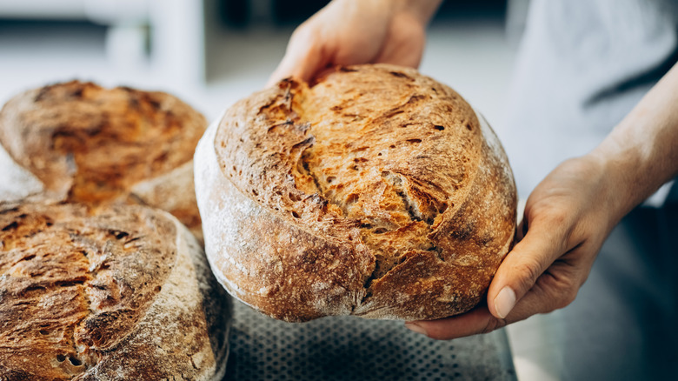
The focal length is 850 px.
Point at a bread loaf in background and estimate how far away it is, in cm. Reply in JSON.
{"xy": [355, 197], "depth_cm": 64.1}
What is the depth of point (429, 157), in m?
0.646
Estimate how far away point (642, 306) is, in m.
0.814
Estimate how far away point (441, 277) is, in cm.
62.3
